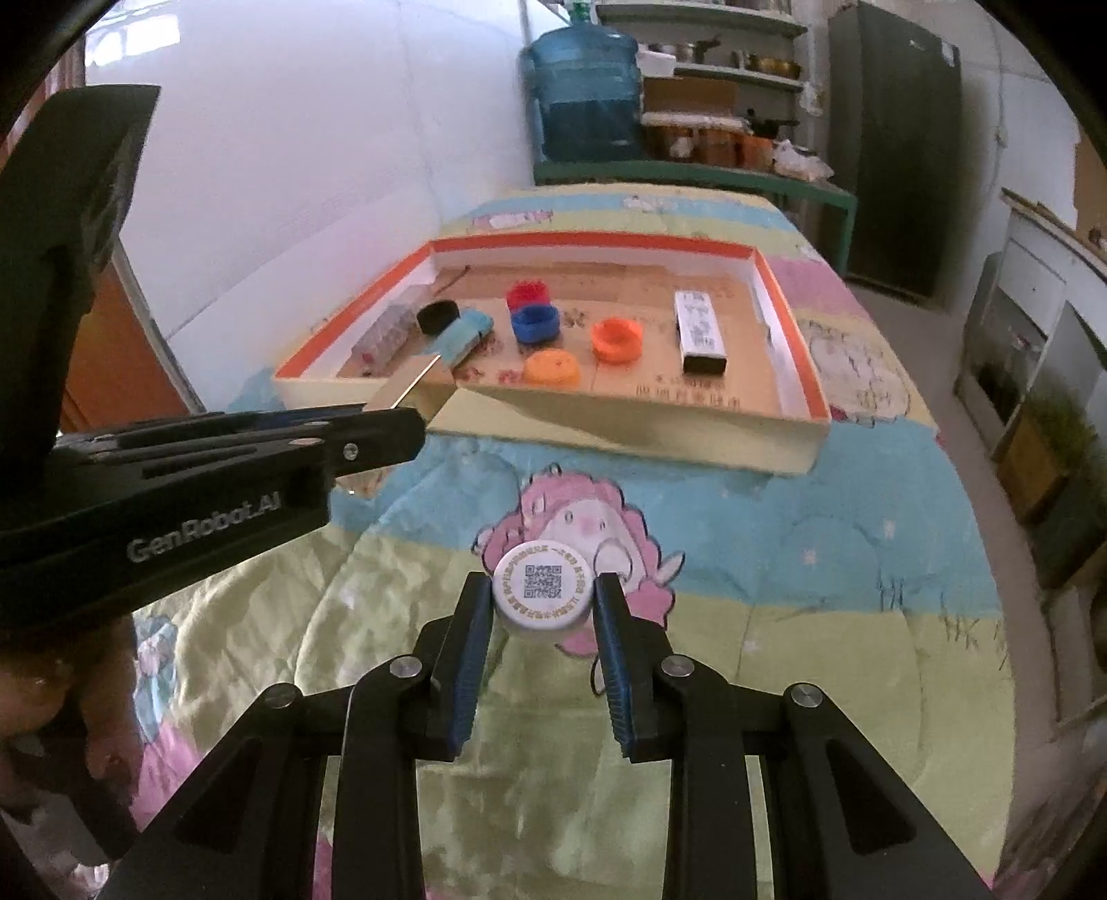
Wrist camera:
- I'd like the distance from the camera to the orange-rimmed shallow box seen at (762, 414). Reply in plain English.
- The camera's distance to the orange-rimmed shallow box seen at (762, 414) comes out to 0.153 m.
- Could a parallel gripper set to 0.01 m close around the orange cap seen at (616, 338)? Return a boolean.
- False
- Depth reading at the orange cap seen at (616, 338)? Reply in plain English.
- The depth of the orange cap seen at (616, 338) is 0.236 m.
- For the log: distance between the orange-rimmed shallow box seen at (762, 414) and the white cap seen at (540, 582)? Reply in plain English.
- Going straight from the orange-rimmed shallow box seen at (762, 414) to the white cap seen at (540, 582) covers 0.109 m.
